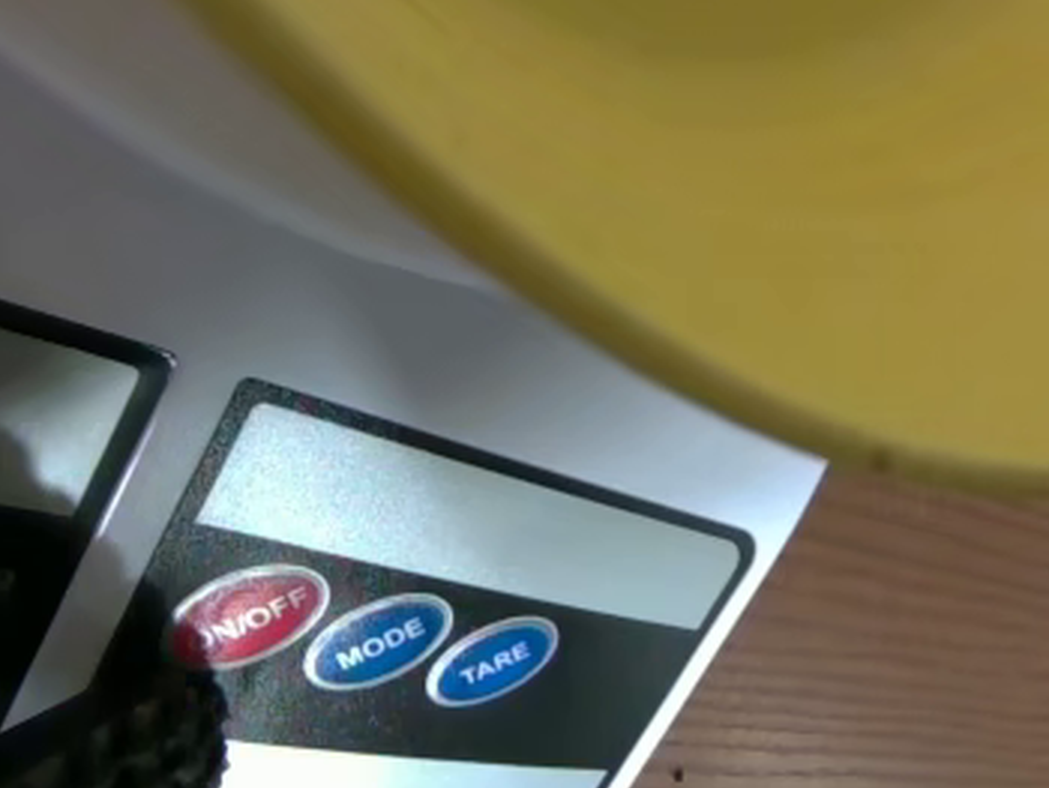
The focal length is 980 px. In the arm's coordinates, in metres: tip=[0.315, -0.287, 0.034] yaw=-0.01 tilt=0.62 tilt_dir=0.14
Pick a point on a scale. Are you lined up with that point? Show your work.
Scale: pixel (88, 385)
Spot straight below the gripper: (545, 614)
Gap right in the image ~ -0.040 m
Gap up in the image ~ 0.037 m
Image right, in the arm's axes = (cos(yaw), sin(yaw)) = (cos(-0.01), sin(-0.01)) = (1.000, -0.010)
Image up, in the arm's axes = (-sin(yaw), cos(yaw)) = (0.010, 1.000)
Move = gap right * image right + gap up * image up = -0.040 * (1.000, -0.010) + 0.037 * (0.010, 1.000) = (-0.040, 0.037) m
Target = tip + move = (0.315, -0.287) + (-0.040, 0.037) = (0.275, -0.250) m
Distance to move = sqrt((-0.040)**2 + 0.037**2) = 0.054 m
Lined up (within 0.02 m)? 0.054 >= 0.02, so no
